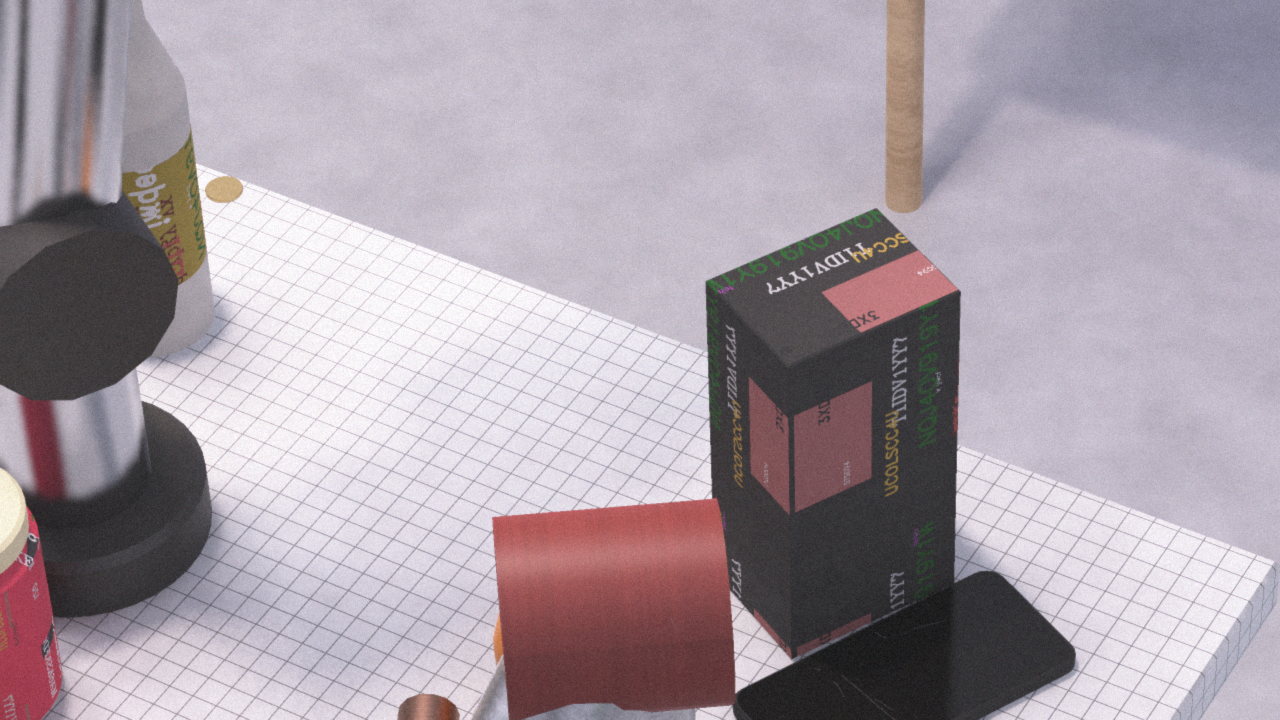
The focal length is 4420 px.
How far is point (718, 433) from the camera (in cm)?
191.5
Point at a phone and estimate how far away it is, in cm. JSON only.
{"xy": [922, 662], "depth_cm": 192.6}
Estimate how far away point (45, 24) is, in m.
1.787
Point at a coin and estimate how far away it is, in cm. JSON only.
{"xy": [224, 189], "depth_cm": 218.5}
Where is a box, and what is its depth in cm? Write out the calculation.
Location: (834, 429)
Opposite edges: (710, 437), (957, 429)
Span in the image = sqrt((957 - 710)^2 + (437 - 429)^2) = 247 px
Physical span ≈ 10.7 cm
Depth = focal length * physical span / span in the image = 4420 * 10.7 / 247 = 191.5 cm
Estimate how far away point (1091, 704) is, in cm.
191.6
